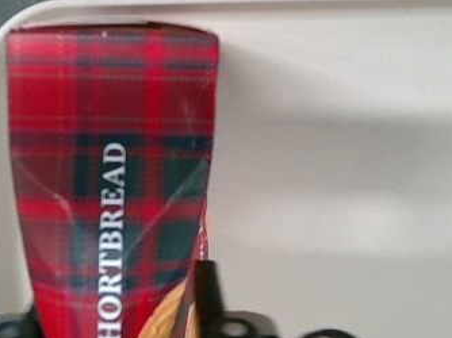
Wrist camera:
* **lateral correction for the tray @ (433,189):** right
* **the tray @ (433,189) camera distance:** 0.207 m
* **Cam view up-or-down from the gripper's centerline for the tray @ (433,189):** up
